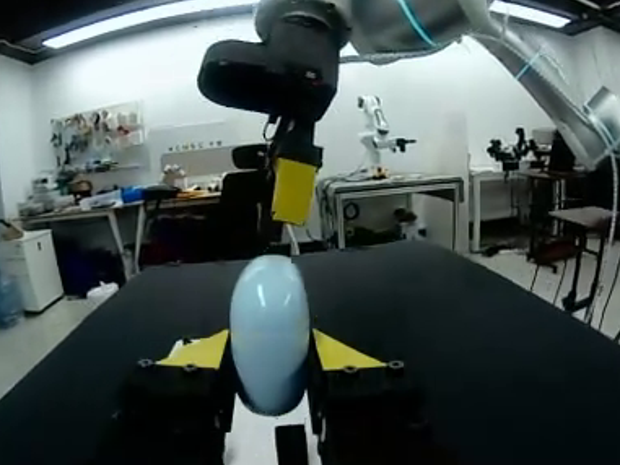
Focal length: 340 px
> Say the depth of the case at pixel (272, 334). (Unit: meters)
0.087m
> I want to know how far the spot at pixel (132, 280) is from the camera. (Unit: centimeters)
65.5cm
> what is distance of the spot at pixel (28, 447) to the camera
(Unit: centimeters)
18.4cm
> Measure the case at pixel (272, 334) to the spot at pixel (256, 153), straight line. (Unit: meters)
2.104m
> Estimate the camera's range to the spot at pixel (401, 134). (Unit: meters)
3.082m
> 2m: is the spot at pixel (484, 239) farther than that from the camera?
Yes
